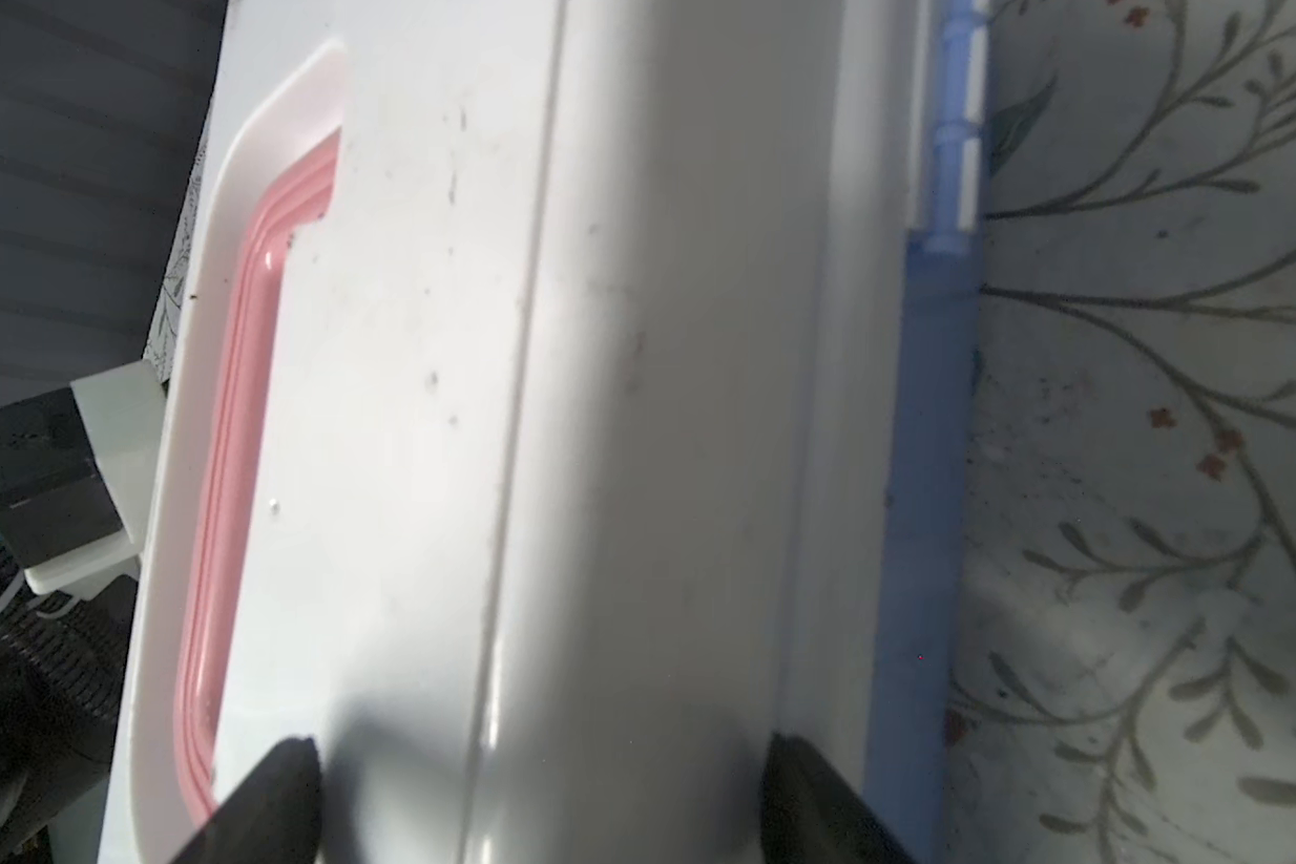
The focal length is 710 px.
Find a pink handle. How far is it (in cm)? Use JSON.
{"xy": [296, 199], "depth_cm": 14.0}
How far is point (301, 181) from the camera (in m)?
0.14
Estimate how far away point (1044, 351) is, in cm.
15.0
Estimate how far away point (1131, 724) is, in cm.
13.2
